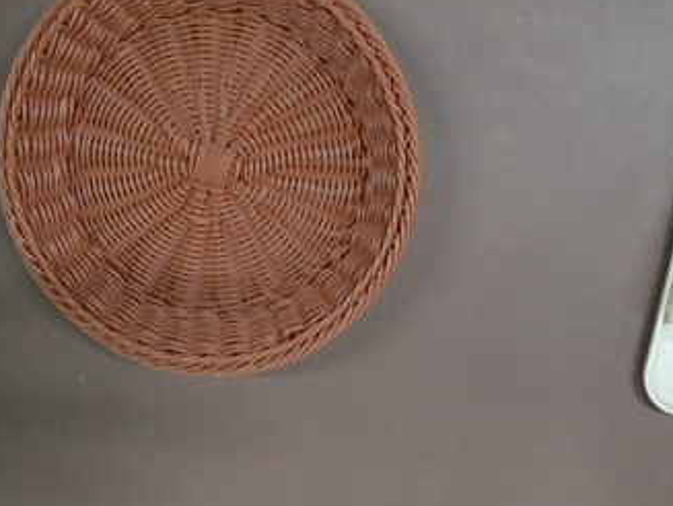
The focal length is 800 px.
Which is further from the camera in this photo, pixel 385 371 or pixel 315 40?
pixel 385 371

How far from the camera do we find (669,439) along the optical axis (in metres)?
0.640

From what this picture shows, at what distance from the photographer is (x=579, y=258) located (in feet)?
2.032

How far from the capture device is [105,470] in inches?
25.35

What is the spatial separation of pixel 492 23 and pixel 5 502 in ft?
1.785

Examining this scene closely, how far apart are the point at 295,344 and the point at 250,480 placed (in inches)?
5.84

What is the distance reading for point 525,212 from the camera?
0.615m

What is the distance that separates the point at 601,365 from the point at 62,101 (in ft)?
1.491

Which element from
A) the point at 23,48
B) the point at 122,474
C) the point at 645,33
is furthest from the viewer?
the point at 122,474

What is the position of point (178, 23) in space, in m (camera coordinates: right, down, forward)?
(-0.112, -0.161, 0.580)

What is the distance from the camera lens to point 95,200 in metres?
0.598

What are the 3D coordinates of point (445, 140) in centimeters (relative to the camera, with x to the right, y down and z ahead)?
(8.1, -8.2, 60.7)

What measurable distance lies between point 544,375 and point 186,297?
288 millimetres

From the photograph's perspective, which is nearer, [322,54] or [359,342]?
[322,54]

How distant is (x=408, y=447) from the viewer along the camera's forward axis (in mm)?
641

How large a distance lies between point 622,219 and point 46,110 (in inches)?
16.97

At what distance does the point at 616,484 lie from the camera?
25.42 inches

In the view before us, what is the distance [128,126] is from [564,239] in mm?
338

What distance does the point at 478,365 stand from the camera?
0.632m

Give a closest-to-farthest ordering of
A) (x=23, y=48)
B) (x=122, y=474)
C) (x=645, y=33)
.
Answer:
(x=23, y=48) → (x=645, y=33) → (x=122, y=474)

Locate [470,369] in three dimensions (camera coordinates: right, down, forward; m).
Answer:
(0.106, 0.093, 0.632)

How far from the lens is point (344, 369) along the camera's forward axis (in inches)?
24.86

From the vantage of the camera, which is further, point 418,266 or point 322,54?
point 418,266
